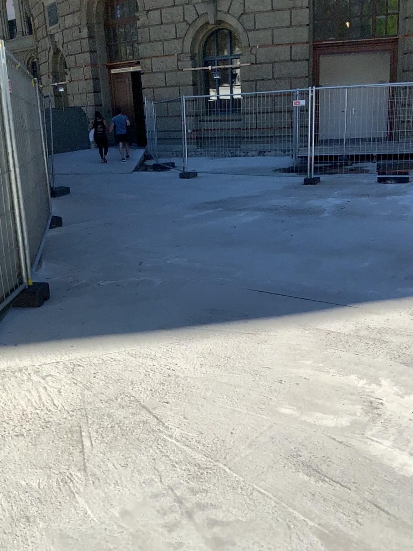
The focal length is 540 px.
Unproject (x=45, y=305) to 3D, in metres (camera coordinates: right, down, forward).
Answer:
(-1.27, 0.24, 4.32)

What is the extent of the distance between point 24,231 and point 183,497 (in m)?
3.04

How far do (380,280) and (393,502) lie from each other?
2.77m

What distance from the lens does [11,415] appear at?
8.95ft

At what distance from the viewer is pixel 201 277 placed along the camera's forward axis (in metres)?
4.85

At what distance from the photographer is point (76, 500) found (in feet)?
6.97

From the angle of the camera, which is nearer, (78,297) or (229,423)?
(229,423)

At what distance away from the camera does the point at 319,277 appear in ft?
15.5

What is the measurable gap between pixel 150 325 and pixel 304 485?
190 cm

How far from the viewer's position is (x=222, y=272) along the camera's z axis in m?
4.96

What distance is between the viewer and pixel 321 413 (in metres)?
2.67

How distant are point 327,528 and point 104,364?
1.72 metres

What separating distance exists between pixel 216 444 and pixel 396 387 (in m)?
1.05

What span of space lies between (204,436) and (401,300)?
2.28m

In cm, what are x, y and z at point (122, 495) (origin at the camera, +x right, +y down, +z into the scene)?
(-33, 86, 215)

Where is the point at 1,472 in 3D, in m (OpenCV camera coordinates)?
(-0.86, 0.83, 2.31)

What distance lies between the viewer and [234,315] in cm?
398

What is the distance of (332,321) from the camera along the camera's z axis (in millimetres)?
3829

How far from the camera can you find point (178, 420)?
2.65 m
